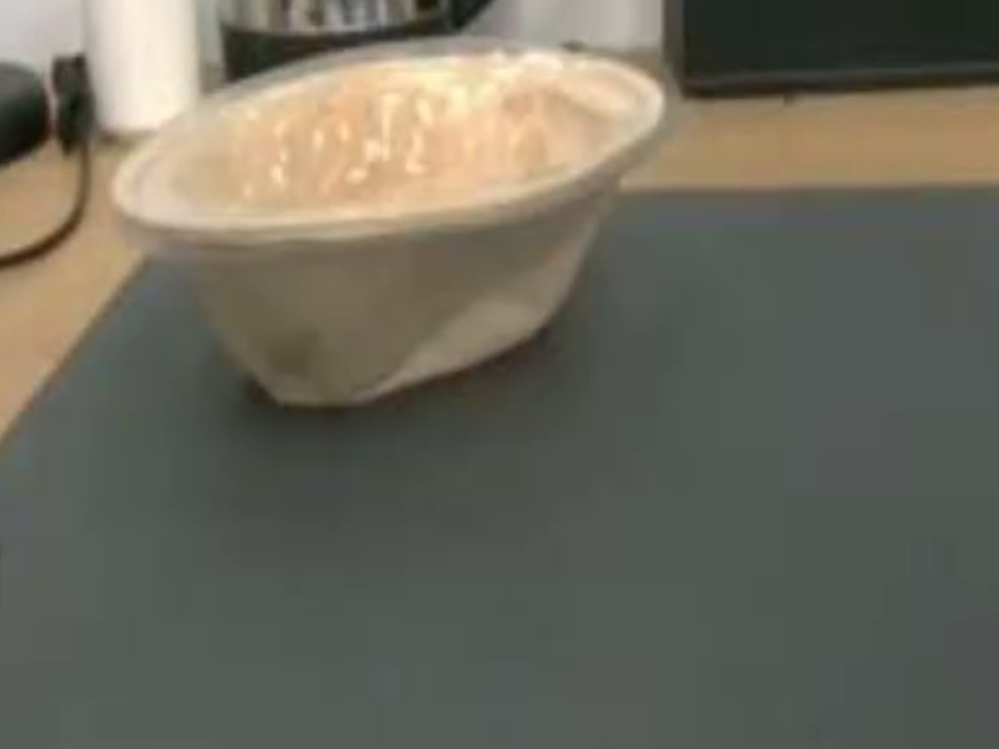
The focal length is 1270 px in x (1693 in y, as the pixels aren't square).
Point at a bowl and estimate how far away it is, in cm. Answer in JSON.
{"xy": [446, 253], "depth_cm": 39.4}
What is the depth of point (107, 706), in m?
0.30
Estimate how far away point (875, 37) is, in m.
0.72
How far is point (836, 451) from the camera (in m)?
0.39
